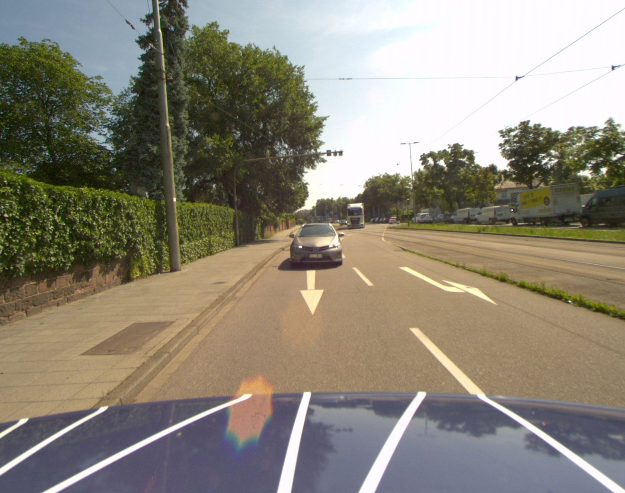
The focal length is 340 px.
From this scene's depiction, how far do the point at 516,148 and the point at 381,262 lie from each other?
97.5 ft

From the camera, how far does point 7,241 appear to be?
515 centimetres

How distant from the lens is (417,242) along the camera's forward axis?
20512 millimetres

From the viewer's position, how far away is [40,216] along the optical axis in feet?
18.6

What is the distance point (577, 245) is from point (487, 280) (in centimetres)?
836

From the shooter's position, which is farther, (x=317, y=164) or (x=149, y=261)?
(x=317, y=164)

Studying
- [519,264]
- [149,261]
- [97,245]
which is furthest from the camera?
[519,264]

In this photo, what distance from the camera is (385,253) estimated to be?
1627 centimetres

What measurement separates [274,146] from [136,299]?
2293 cm

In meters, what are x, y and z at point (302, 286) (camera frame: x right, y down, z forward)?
(-0.26, 1.01, 8.72)

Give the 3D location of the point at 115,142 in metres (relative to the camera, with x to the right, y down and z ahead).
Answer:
(-12.99, -6.83, 21.67)

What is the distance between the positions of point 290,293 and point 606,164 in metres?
27.9

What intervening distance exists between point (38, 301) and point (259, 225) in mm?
23565

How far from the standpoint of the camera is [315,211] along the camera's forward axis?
5869 centimetres

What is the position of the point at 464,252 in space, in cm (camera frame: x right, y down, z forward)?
(638, 21, 1445)

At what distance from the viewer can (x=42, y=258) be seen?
5912 mm

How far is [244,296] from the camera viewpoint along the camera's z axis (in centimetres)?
795

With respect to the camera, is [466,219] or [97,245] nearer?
[97,245]

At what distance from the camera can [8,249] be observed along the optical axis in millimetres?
5206

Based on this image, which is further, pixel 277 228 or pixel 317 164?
pixel 277 228

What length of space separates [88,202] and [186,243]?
6133 millimetres

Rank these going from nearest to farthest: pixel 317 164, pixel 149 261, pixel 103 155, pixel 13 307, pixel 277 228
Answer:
1. pixel 13 307
2. pixel 149 261
3. pixel 103 155
4. pixel 317 164
5. pixel 277 228

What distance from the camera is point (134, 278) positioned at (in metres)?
9.07
